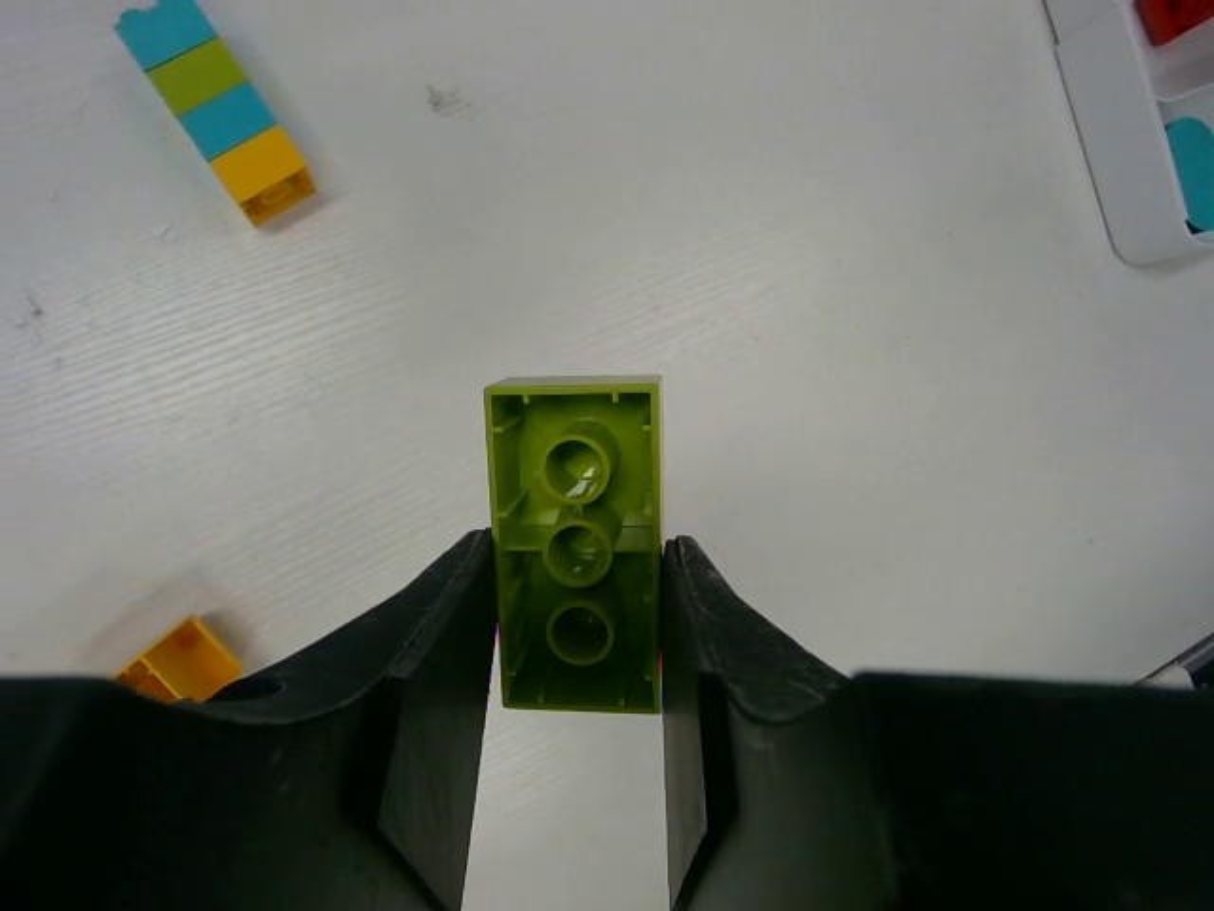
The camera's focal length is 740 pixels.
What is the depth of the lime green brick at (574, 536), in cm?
13.9
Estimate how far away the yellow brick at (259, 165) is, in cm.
30.4
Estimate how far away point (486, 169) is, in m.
0.338
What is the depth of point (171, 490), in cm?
31.0
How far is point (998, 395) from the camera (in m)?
0.405
